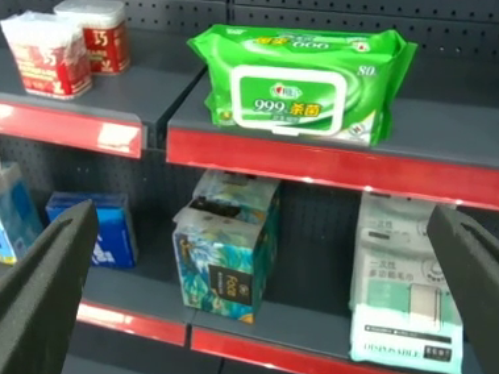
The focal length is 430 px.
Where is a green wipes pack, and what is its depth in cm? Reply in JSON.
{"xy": [303, 83], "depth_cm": 42.1}
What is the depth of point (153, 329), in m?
0.769
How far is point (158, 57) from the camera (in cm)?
64.2
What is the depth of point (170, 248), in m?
0.905
